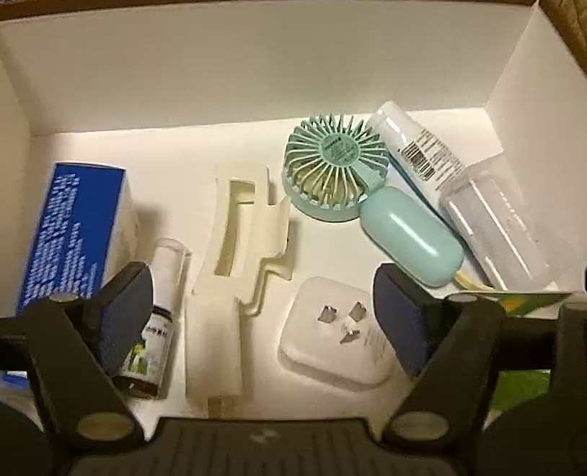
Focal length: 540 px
The distance between the lens and the spot at column 487, row 256 is 0.32 metres.
The distance from the camera to the spot at column 135, row 175 is 0.33 metres.
In this photo, of the spot at column 438, row 333 and the spot at column 167, row 245, the one closer to the camera is the spot at column 438, row 333.
The z-distance from the camera to the spot at column 472, row 16 is 0.30 metres.
Measured from the camera, the farther of the spot at column 75, row 343 and the spot at column 169, row 189 is the spot at column 169, row 189.
